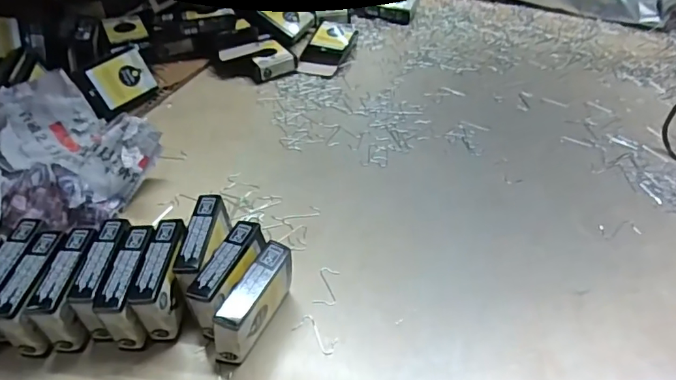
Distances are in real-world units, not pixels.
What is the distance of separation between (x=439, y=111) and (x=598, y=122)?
0.177m

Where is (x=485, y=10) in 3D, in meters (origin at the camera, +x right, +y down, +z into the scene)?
(0.222, -0.272, 0.753)

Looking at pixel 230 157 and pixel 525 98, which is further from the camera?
pixel 525 98

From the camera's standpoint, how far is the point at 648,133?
540 mm

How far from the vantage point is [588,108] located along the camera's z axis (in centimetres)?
57.6

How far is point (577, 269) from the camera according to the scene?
41.9 centimetres

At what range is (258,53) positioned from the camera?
623mm

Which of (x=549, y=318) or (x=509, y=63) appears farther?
(x=509, y=63)

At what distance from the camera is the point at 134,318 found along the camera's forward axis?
13.68 inches

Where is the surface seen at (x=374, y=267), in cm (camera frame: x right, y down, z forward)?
(3.1, 6.5, 42.1)

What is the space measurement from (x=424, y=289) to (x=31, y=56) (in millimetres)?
473

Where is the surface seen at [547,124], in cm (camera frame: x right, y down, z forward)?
(23.6, -7.4, 56.1)

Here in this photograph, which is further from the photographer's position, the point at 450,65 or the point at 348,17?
the point at 348,17

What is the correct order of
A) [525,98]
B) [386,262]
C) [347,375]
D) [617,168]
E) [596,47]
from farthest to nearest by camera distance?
[596,47]
[525,98]
[617,168]
[386,262]
[347,375]

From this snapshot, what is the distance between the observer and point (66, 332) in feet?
1.133

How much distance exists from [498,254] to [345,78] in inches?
12.10

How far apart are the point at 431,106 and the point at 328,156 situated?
14.7 centimetres

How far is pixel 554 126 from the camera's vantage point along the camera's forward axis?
21.93 inches

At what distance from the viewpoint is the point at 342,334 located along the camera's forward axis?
1.227ft

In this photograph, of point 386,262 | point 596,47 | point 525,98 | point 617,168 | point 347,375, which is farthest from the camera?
point 596,47

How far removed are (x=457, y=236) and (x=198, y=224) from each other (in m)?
0.222

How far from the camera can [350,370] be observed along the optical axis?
1.164 ft

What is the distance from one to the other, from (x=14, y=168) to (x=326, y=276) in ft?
1.048
